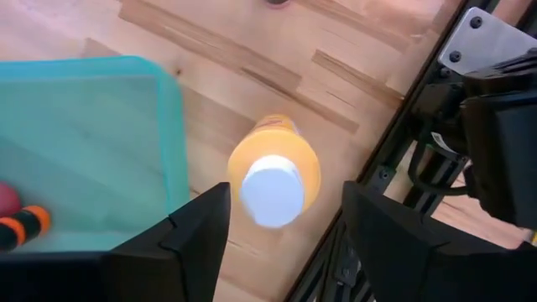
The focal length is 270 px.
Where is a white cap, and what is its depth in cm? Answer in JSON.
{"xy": [271, 189], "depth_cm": 11.5}
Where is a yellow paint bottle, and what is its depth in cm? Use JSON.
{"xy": [273, 164], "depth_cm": 11.7}
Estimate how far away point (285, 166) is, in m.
0.119
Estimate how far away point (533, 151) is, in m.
0.115
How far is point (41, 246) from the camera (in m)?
0.313
